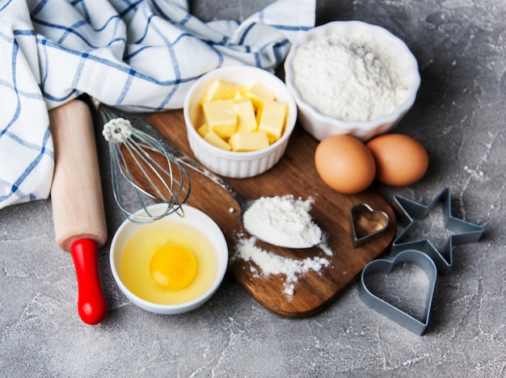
> Ignore everything else; how wide is the white ceramic dish seen at (356, 128)? Measure in m.
0.117 m
> Estimate the metal baking mold seen at (426, 245)'s real width, not how big it looks in the image. Measure in m.
0.079 m
> Give your best guess for how wide the white bowl with egg yolk seen at (170, 260) is. Measure in m.
0.095 m
